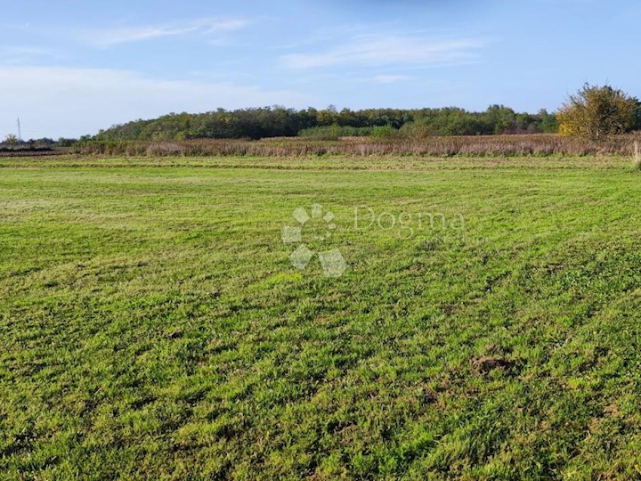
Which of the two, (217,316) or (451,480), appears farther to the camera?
(217,316)

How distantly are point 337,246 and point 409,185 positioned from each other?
10815mm

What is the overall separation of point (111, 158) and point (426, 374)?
4456 centimetres

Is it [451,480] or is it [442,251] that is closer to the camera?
[451,480]

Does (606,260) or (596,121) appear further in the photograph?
(596,121)

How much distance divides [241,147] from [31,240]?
35173 mm

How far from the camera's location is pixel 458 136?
5819 centimetres

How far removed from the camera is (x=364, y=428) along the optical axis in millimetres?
4084

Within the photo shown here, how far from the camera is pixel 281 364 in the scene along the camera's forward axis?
5.20m

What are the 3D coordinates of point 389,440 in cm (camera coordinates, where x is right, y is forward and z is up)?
(37, 393, -107)

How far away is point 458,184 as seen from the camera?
801 inches

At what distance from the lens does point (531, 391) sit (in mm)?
4453

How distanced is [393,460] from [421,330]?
2.21 metres

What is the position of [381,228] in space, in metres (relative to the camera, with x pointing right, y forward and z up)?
(0.97, 11.64, 0.19)

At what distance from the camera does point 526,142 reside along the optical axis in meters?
39.9

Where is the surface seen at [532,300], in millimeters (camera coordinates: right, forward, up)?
(1933, 6596, -548)

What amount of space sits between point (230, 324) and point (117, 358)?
107cm

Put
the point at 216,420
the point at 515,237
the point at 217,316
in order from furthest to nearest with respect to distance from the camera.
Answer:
the point at 515,237 > the point at 217,316 > the point at 216,420

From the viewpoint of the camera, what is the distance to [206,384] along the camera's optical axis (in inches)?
192

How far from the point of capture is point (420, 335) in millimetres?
5699

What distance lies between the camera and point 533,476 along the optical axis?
11.4 ft

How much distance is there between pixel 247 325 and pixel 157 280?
91.3 inches

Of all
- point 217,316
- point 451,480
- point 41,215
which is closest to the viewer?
point 451,480
